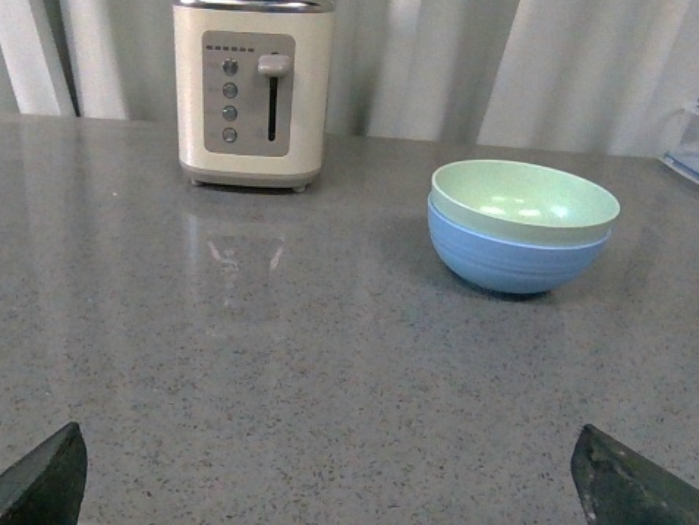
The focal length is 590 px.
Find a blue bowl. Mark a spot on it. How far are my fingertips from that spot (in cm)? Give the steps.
Where the fingertips would meet: pixel (320, 446), depth ≈ 10.2 cm
Blue bowl: pixel (493, 263), depth ≈ 41.4 cm
Forward = object depth − fingertip depth = 41.4 − 10.2 = 31.2 cm
Right of the fingertips ≈ 15.0 cm
Down from the fingertips ≈ -6.3 cm
Distance = √(forward² + right² + down²) = √(31.2² + 15.0² + (-6.3)²) = 35.2 cm
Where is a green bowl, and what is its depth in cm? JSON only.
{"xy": [522, 203], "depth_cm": 50.0}
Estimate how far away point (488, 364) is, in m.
0.37
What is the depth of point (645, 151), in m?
0.78
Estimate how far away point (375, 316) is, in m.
0.41
